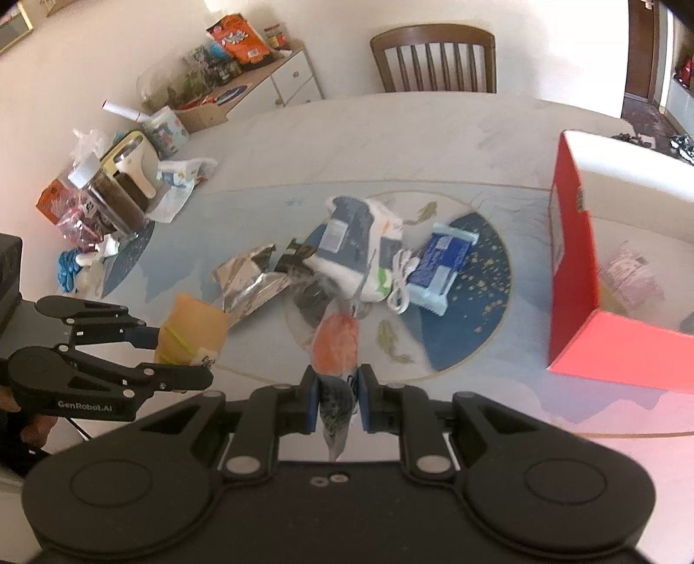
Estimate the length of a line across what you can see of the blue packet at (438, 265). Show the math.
Physical size ≈ 3.6 cm
Edge pixels: (421, 257), (457, 274)
Size in the image = √((457 - 421)² + (274 - 257)²) = 40 px
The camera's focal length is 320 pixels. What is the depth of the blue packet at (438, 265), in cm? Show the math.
Distance = focal length · physical size / size in the image = 320 · 3.6 / 40 = 28.8 cm
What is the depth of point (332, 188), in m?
0.38
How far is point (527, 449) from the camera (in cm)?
5.7
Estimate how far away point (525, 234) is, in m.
0.28
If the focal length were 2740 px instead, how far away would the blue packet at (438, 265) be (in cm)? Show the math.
Distance = focal length · physical size / size in the image = 2740 · 3.6 / 40 = 246.6 cm
